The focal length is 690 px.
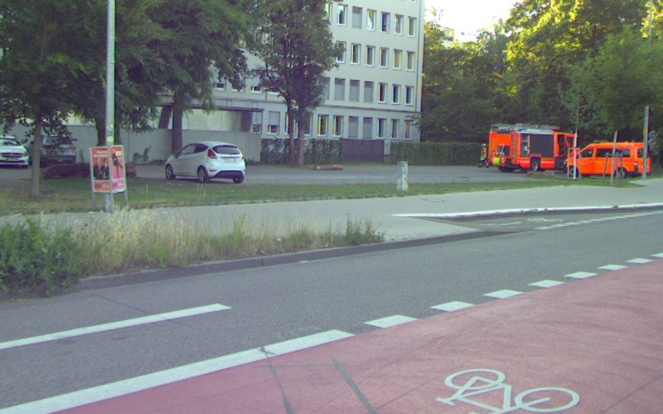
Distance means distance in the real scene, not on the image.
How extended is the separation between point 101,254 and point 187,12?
15.5 metres

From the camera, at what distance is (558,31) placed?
5913cm

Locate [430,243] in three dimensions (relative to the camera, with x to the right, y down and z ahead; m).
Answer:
(1.63, 0.57, 11.94)

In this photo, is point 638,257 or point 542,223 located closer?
point 638,257

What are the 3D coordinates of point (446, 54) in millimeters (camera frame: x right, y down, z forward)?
(13109, -16979, 80341)

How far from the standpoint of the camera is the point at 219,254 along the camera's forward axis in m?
9.09

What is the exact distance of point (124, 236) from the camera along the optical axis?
7.87 meters

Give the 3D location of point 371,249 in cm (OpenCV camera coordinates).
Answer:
(60, 64, 1099)

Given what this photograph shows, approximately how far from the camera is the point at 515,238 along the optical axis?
1305 centimetres

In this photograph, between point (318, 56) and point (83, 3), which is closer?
point (83, 3)

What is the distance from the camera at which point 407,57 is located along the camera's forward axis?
66.2 metres

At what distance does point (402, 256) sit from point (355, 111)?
52732mm

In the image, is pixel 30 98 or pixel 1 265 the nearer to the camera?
pixel 1 265

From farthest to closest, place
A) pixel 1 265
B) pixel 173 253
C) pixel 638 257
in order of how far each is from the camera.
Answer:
pixel 638 257, pixel 173 253, pixel 1 265

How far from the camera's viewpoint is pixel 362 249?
1098 centimetres

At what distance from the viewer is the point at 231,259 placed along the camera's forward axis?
8.99 m

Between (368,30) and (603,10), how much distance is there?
1898 centimetres

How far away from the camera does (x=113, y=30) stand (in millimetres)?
13901

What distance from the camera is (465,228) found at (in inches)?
534

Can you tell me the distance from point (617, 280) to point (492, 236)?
4.61 metres

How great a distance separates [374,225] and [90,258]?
5.97m

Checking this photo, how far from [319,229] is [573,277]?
12.0 feet

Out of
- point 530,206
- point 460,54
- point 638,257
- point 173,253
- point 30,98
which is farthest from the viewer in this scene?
point 460,54
